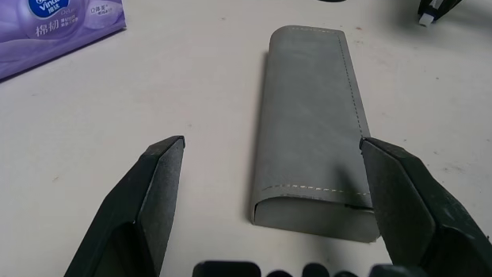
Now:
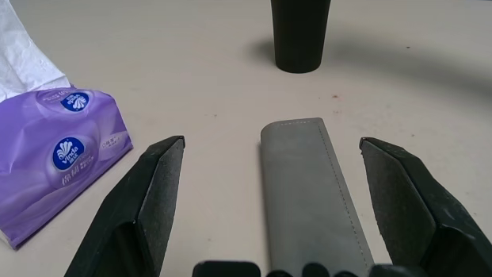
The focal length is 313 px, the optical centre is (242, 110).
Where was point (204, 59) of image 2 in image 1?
out of view
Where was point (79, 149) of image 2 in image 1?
[62, 0]
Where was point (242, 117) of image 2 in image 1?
[252, 26]
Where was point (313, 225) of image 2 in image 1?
[315, 122]
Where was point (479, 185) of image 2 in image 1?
out of view
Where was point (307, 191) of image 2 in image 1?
[314, 91]
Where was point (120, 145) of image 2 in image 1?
[112, 19]
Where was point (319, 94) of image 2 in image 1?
[342, 23]
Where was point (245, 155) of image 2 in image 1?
[248, 58]
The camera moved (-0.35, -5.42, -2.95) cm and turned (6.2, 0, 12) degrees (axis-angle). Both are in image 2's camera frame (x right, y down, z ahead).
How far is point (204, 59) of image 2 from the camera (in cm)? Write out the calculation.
In image 1: out of view, so can't triangulate
Depth ≈ 44.5 cm
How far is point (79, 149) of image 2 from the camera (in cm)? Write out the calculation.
In image 1: (62, 0)
Lens distortion: small
Without the rotation = (62, 0) rotated by (-6.2, 0, -12) degrees = (51, 75)
Disparity in y = 75 − 149 = -74 px
Pixels from centre = 75 − 110 = -35 px
Depth = (focal length × move down − pixels from centre × move ahead) / disparity = (313 × (-5.42) − (-35) × (-2.95)) / (-74) = (-1696.46 − 103.25) / (-74) = -1799.71 / (-74) = 24.3 cm
